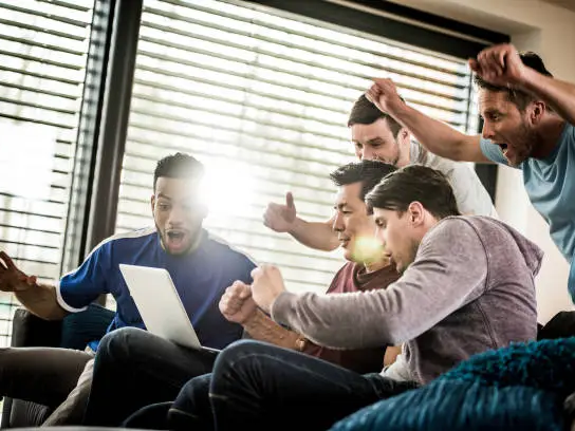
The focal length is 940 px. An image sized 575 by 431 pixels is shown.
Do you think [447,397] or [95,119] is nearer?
[447,397]

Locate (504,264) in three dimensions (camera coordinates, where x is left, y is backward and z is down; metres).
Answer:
(-0.42, -1.82, 0.10)

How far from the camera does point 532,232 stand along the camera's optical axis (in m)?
4.32

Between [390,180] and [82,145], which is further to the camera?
[82,145]

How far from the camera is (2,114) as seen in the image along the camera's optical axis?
356 centimetres

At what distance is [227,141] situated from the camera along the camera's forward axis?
3.96m

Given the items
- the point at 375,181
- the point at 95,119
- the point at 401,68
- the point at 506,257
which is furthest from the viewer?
the point at 401,68

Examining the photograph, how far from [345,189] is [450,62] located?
2.12 meters

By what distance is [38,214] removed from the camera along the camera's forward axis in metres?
3.63

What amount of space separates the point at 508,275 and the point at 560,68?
2863 millimetres

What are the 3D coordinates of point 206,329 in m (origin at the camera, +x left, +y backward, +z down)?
(0.25, -2.87, 0.35)

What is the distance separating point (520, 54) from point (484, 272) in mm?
816

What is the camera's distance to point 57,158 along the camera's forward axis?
369 cm

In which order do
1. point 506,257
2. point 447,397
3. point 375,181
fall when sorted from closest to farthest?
1. point 447,397
2. point 506,257
3. point 375,181

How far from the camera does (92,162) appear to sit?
3.67m

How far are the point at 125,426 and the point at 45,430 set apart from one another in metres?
0.76

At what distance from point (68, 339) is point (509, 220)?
2.25 metres

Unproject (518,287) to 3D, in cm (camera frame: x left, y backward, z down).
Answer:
(-45, -183, 14)

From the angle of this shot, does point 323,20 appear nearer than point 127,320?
No

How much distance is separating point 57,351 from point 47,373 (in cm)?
10

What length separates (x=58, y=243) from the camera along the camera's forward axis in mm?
3688

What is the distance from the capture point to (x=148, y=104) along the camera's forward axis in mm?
3829

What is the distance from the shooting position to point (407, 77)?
4385 mm
